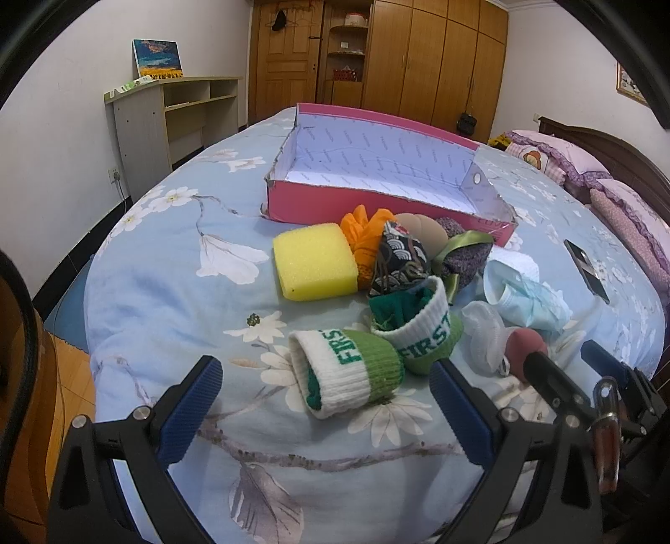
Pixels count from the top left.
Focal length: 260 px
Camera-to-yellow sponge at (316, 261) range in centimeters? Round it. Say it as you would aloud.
nineteen centimetres

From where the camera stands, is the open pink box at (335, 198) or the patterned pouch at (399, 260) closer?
the patterned pouch

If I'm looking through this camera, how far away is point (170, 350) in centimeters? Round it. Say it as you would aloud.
fourteen centimetres

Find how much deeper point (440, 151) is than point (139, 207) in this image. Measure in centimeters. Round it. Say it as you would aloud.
six centimetres

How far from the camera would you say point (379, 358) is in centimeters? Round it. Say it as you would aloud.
thirteen centimetres

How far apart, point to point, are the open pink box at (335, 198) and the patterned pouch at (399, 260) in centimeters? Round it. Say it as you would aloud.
eleven centimetres

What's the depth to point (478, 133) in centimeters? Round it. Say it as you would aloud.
two hundred twenty-seven centimetres

